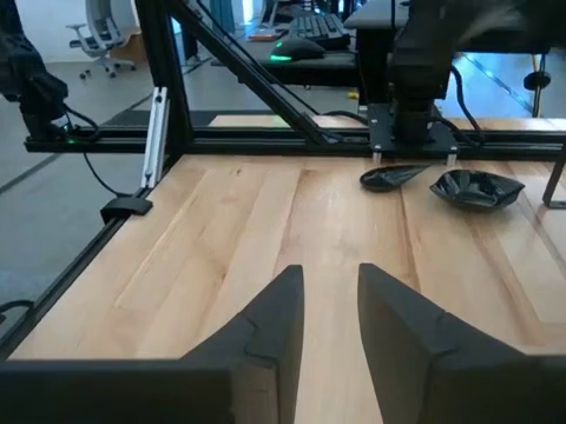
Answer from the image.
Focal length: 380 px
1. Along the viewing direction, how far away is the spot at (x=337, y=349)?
29.8 centimeters.
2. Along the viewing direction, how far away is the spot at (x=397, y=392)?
7.5 centimeters.
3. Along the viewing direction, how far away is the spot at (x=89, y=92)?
387.7 centimeters.
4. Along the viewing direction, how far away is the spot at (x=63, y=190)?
232.9 centimeters.
